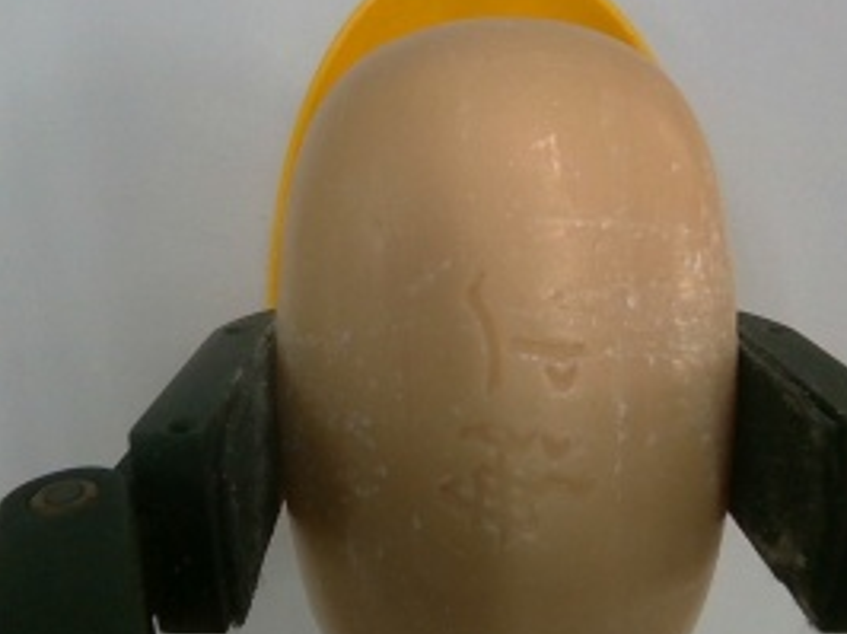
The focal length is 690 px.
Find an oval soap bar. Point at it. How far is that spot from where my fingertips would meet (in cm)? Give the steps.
Where the fingertips would meet: pixel (496, 364), depth ≈ 11.2 cm
Oval soap bar: pixel (504, 326), depth ≈ 6.6 cm
Ahead = object depth - fingertip depth = 6.6 - 11.2 = -4.6 cm
Right of the fingertips ≈ -0.3 cm
Down from the fingertips ≈ -0.6 cm
Straight-line distance = sqrt(ahead^2 + right^2 + down^2) = sqrt((-4.6)^2 + (-0.3)^2 + (-0.6)^2) = 4.6 cm
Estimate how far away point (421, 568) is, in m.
0.071
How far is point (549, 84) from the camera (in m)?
0.070
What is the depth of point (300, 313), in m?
0.074
